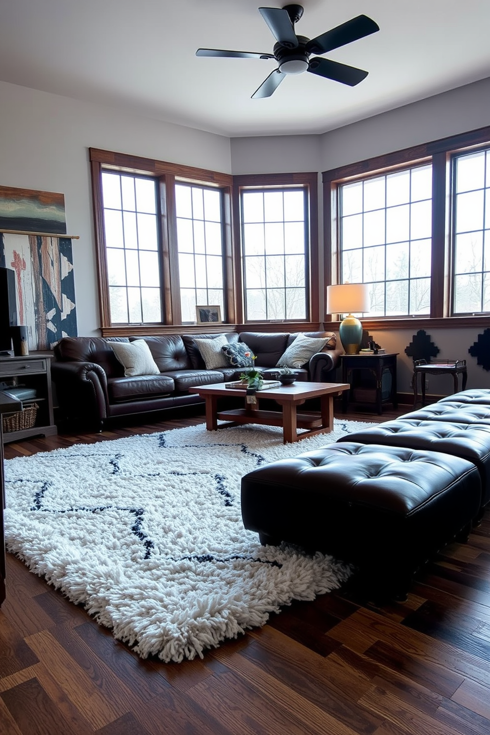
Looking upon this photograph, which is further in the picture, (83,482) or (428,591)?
(83,482)

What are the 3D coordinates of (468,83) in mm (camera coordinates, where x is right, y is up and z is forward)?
(2177, 2774, 4602)

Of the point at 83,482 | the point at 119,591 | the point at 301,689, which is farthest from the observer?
the point at 83,482

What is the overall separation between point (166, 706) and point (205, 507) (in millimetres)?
1126

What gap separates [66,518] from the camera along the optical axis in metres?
2.14

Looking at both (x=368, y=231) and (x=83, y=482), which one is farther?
(x=368, y=231)

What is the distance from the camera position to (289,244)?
6.05 m

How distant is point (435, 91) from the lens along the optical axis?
15.7 feet

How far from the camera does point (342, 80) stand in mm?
3594

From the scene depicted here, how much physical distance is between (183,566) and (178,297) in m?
4.34

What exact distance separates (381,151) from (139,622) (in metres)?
5.42

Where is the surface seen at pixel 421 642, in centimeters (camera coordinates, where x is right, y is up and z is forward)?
(47, -74, 127)

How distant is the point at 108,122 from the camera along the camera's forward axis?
16.6ft

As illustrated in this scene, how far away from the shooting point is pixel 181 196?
575cm

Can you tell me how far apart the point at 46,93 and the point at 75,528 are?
4.42 metres

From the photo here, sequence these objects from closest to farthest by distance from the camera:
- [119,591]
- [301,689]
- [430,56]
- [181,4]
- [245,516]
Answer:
[301,689], [119,591], [245,516], [181,4], [430,56]

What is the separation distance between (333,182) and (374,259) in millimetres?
1126

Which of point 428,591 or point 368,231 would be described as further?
point 368,231

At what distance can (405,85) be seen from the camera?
463 centimetres

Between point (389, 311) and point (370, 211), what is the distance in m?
1.22

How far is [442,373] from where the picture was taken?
440 cm

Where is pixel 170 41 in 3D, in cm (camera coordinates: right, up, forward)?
(-59, 259, 375)

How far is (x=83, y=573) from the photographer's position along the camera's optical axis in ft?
5.34
